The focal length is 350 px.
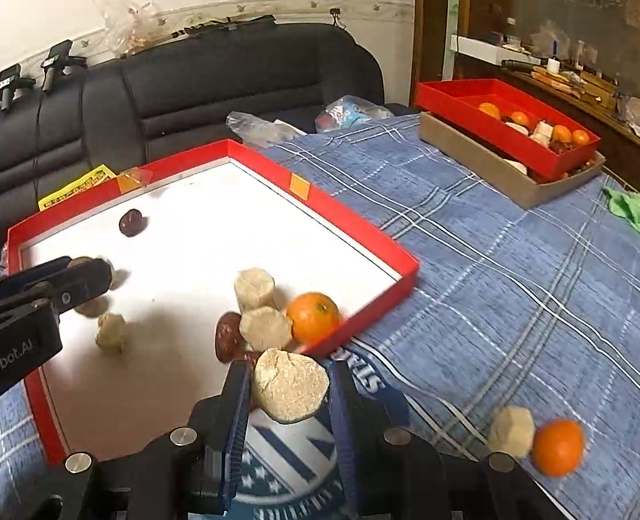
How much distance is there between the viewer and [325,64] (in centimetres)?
111.1

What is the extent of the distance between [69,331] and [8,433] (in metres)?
0.09

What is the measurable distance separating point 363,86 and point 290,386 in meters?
1.29

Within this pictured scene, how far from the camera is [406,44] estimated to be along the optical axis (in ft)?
4.53

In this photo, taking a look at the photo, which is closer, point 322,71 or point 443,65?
point 322,71

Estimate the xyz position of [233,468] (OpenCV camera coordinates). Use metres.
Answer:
(-0.019, 0.047, 0.068)

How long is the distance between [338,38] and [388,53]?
396 mm

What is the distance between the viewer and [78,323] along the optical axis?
204mm

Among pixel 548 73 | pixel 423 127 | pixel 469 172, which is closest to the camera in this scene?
pixel 469 172

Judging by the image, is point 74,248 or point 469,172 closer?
point 74,248

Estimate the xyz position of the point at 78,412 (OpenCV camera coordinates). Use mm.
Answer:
(-145, 91, 159)

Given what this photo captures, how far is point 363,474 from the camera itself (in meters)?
0.06

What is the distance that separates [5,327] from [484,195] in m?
0.42

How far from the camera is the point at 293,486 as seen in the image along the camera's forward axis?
15.0 centimetres

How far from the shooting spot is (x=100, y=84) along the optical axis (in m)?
0.84

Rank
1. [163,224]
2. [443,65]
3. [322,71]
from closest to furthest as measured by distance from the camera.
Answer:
1. [163,224]
2. [322,71]
3. [443,65]

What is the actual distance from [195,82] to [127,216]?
2.960 ft

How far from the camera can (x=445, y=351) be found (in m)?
0.22

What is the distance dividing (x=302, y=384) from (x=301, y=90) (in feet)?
3.91

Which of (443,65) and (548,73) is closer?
(548,73)

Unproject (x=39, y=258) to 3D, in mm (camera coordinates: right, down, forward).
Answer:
(-258, -7, 248)

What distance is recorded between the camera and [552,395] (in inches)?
7.33

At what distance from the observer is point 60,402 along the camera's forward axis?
0.528 feet
